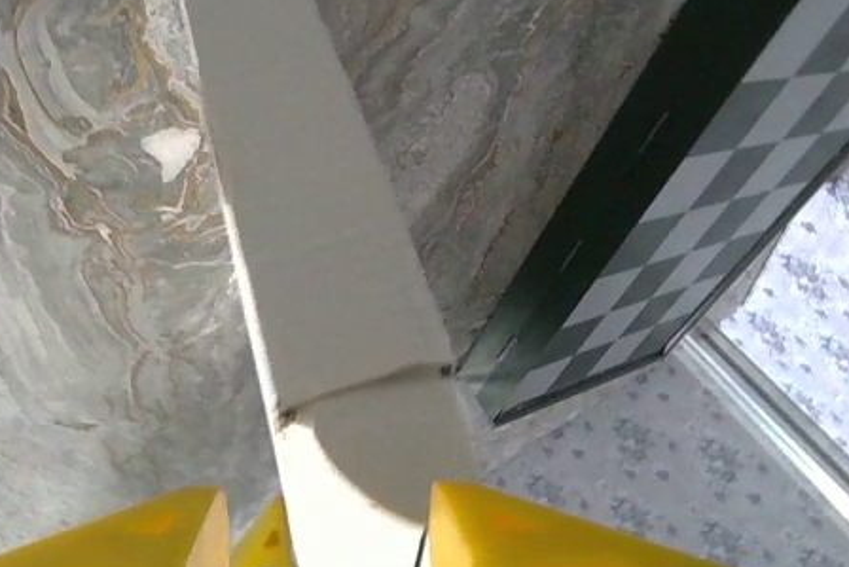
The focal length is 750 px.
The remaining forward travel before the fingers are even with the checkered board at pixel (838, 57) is 26.6 cm.
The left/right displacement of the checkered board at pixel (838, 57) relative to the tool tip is 23.0 cm right.
